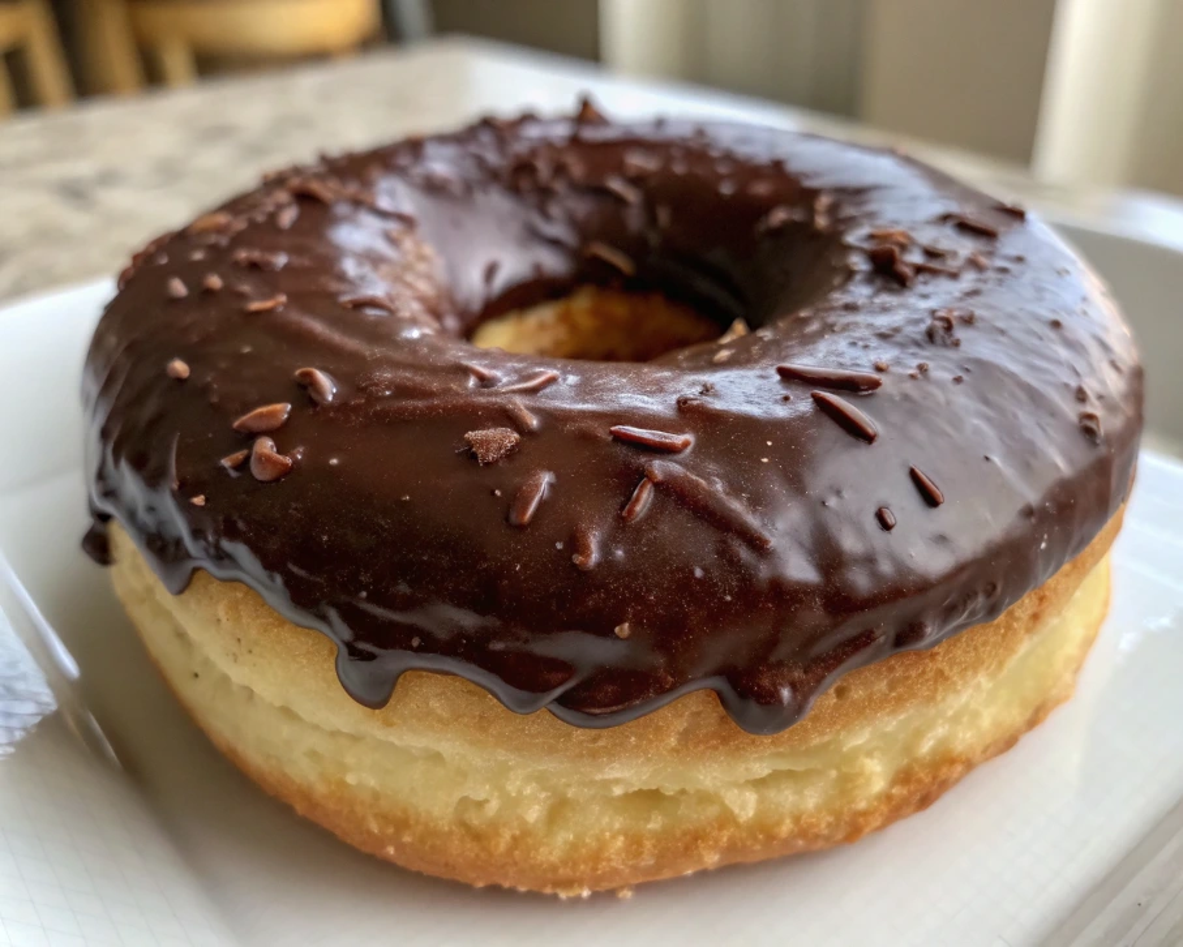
### Determine the physical width of the chocolate sprinkle @ (x=708, y=502).
approx. 3 mm

### width of the donut @ (x=608, y=487)?
approx. 89 mm

### how long is the thing, the chocolate sprinkle @ (x=708, y=502)
approx. 12 mm

